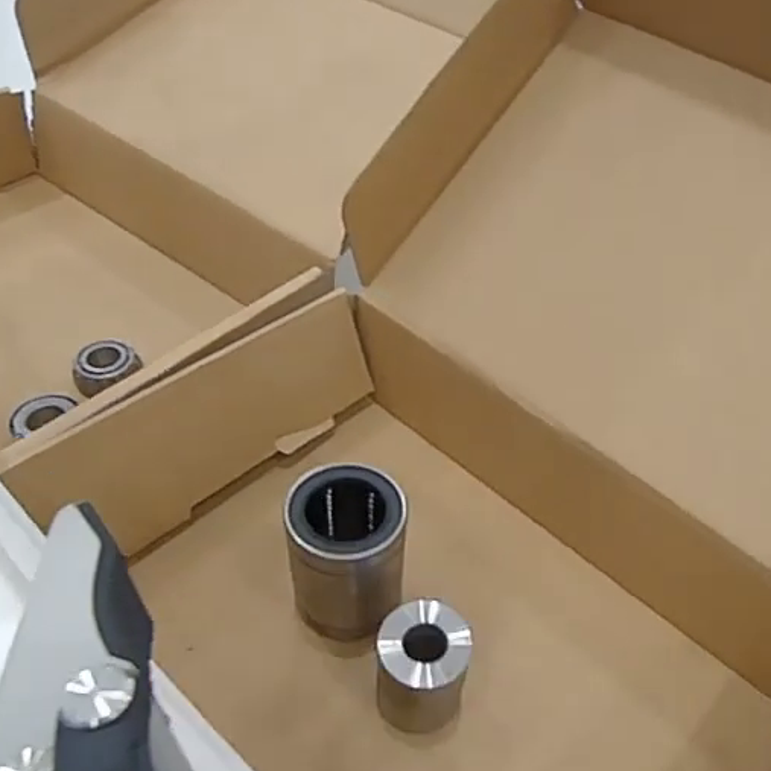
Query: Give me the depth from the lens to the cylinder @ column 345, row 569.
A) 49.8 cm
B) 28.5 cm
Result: B
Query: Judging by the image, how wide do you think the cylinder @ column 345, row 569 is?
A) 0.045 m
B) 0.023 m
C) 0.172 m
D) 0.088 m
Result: A
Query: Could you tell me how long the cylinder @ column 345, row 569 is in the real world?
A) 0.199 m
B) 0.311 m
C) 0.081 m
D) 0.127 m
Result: C
